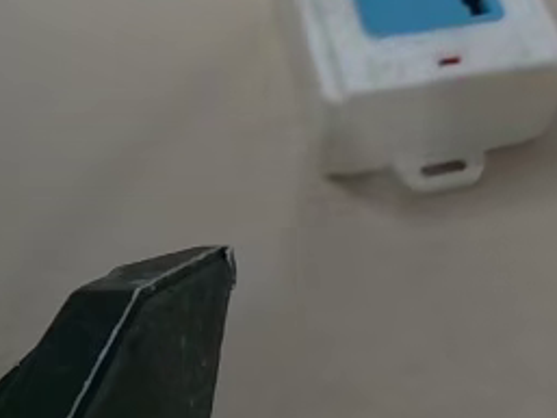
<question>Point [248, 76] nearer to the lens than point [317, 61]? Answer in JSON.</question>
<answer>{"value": false}</answer>
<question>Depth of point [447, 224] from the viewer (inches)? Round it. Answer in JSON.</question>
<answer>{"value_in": 8}</answer>
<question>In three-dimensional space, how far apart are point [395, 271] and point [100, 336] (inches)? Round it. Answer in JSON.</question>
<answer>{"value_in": 5}</answer>
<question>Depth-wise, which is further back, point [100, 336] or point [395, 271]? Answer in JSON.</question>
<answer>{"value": "point [395, 271]"}</answer>
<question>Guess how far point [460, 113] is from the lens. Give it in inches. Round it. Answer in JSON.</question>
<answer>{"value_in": 7}</answer>
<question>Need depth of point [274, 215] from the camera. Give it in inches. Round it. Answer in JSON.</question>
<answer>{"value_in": 8}</answer>
